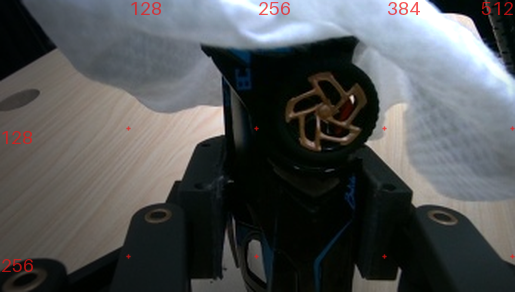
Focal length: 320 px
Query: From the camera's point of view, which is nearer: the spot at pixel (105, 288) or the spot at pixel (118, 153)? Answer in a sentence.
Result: The spot at pixel (105, 288) and the spot at pixel (118, 153) differ in depth, and the closer of them is the spot at pixel (105, 288).
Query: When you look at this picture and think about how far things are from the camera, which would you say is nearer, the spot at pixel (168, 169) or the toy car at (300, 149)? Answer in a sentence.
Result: Out of the spot at pixel (168, 169) and the toy car at (300, 149), closest to the camera is the toy car at (300, 149).
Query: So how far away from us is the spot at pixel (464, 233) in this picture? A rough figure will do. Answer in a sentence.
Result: In this image, the depth of the spot at pixel (464, 233) is roughly 7 cm.
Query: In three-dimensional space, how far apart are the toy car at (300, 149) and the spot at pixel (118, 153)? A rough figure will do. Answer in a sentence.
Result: The vector from the toy car at (300, 149) to the spot at pixel (118, 153) has a length of 24 cm.
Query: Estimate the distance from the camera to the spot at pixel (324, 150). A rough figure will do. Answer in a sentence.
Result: The estimated depth of the spot at pixel (324, 150) from the camera is 7 cm.
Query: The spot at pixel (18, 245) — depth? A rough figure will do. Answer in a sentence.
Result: The picture puts the spot at pixel (18, 245) at a depth of 21 cm.
